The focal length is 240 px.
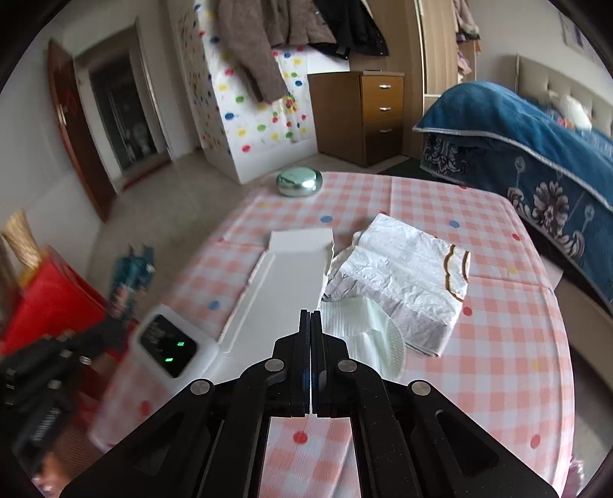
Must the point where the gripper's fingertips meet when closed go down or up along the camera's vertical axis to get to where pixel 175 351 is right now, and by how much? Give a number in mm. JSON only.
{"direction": "down", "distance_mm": 36}

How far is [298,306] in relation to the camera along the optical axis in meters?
0.199

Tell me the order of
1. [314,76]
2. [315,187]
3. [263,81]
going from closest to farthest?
1. [315,187]
2. [263,81]
3. [314,76]

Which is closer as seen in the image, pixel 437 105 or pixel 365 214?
pixel 365 214

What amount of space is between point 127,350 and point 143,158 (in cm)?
450.2

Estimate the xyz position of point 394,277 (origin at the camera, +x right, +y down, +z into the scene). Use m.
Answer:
(0.075, 0.015, 0.200)

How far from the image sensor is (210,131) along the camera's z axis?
52.20 inches

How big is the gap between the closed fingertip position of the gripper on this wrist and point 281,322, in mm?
67

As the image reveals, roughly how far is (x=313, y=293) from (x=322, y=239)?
0.240 feet

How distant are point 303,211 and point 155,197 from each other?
6.087 feet

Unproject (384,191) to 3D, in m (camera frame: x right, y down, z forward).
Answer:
(0.107, -0.100, 0.317)

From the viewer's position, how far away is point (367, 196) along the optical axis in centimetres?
31.1

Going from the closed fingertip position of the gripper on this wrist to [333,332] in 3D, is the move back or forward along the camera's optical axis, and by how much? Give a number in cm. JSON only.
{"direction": "forward", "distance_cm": 3.7}

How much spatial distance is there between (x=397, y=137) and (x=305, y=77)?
704 millimetres

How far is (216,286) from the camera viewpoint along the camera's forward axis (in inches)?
8.98

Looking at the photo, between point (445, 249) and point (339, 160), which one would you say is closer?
point (445, 249)

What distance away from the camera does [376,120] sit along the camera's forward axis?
1.138m

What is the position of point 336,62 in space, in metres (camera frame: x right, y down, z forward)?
(0.181, -1.361, 1.193)

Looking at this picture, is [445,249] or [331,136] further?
[331,136]

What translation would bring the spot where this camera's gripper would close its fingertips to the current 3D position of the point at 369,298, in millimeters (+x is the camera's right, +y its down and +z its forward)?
(49, -5, 62)

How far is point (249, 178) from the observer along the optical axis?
1384mm

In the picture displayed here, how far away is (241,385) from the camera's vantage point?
6.4cm

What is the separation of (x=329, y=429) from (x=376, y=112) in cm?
140.4

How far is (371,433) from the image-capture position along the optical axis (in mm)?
46

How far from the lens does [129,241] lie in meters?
1.180

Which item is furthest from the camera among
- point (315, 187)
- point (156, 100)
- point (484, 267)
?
point (156, 100)

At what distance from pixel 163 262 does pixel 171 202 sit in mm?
701
